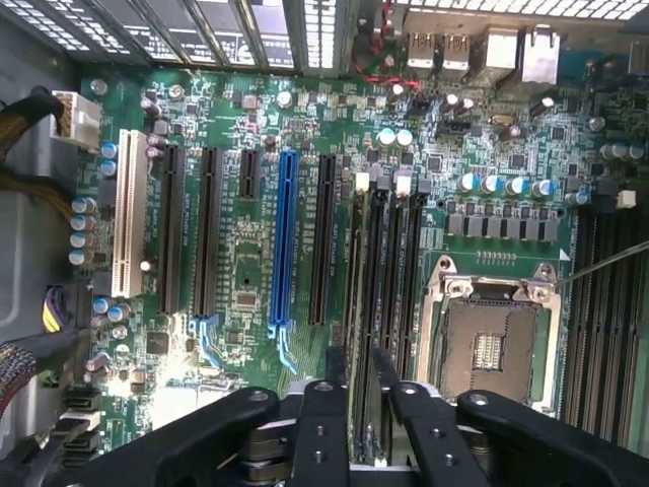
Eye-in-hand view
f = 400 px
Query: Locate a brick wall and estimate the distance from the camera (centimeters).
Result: not in the image
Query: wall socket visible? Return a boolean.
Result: false
Query: Where in the image can you see a socket?
Result: (492, 350)
